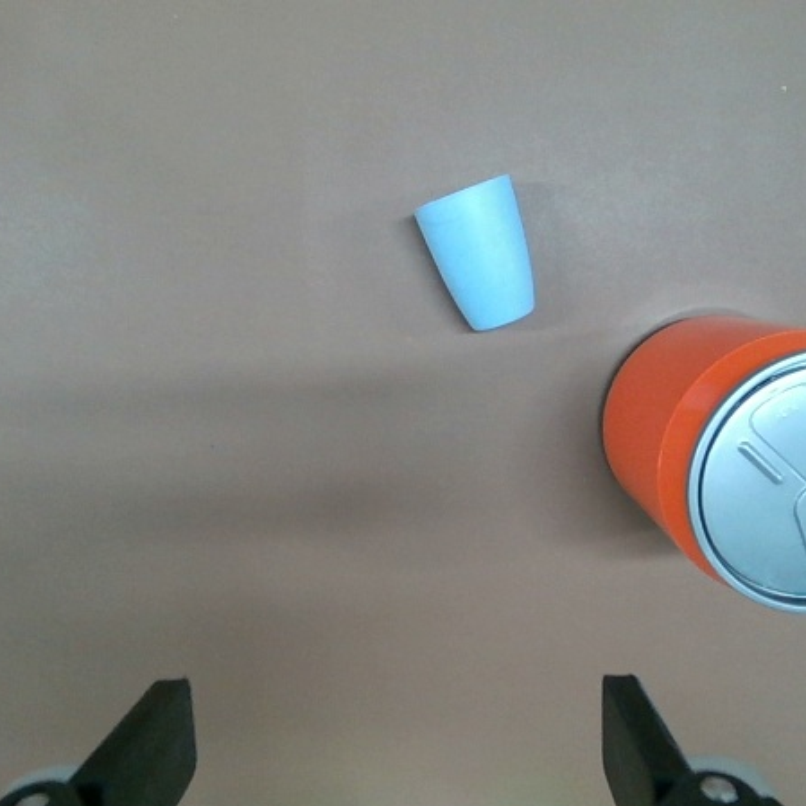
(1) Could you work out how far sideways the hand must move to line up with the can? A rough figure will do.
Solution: Right by 21 cm.
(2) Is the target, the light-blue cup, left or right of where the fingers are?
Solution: Right.
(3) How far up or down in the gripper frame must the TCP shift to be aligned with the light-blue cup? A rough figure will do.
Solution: Up by 17 cm.
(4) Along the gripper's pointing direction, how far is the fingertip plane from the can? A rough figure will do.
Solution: ~24 cm.
